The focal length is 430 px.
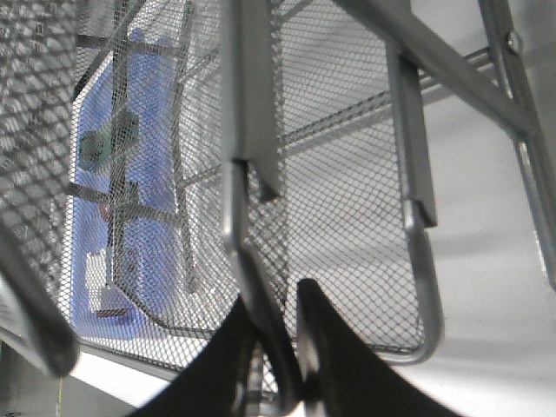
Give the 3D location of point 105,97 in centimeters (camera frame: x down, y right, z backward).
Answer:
(-6.4, -10.8, -27.3)

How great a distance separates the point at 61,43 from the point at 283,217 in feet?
0.43

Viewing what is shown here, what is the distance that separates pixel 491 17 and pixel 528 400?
5.84 inches

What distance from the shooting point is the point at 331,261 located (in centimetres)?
25.1

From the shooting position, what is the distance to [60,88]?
0.16m

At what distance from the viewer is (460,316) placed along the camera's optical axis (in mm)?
189

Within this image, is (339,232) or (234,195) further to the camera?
(339,232)

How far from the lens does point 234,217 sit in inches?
2.81

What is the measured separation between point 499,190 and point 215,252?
0.14m

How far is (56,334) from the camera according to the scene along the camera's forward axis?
2.67 inches

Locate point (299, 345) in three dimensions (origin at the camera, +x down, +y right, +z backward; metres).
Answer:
(0.035, 0.006, -0.103)

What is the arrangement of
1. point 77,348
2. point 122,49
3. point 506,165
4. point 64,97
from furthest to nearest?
point 122,49 > point 506,165 > point 64,97 > point 77,348

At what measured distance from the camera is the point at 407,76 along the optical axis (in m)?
0.13

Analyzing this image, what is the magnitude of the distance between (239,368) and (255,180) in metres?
0.03

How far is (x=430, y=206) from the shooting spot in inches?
4.90

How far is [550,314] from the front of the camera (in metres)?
0.16

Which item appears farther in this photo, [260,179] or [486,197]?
[486,197]

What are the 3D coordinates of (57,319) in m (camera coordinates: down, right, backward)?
(0.018, -0.033, -0.065)

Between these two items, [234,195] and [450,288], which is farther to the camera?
[450,288]

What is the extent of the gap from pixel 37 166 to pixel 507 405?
0.20 m

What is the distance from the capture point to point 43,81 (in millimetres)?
152

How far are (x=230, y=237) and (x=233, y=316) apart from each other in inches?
1.31

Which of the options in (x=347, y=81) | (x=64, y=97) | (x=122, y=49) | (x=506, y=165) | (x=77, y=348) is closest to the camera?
(x=77, y=348)
